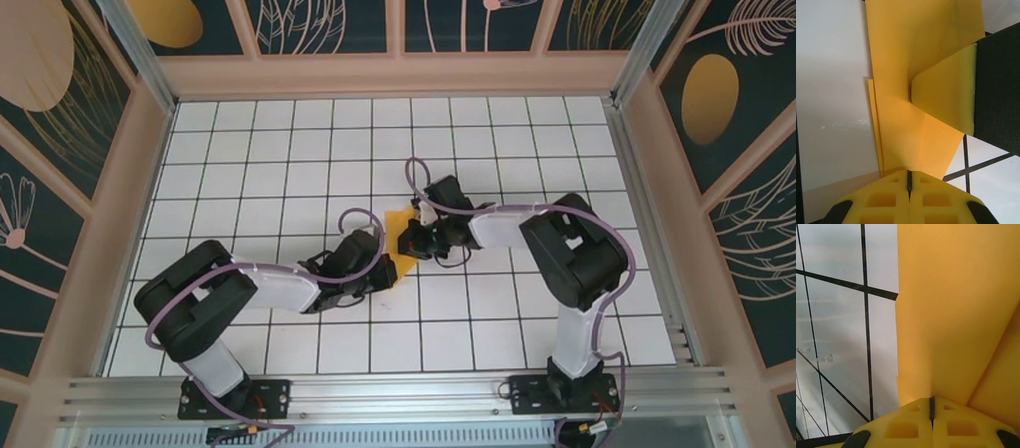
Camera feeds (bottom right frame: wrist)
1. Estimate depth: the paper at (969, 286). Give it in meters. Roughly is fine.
0.07 m.
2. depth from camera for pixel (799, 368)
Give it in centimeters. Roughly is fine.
28 cm.
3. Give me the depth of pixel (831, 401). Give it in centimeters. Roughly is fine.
22 cm.
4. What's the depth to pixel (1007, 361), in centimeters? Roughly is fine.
6 cm.
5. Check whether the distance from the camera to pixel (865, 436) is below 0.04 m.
No.
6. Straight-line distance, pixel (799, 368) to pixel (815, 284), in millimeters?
156 mm.
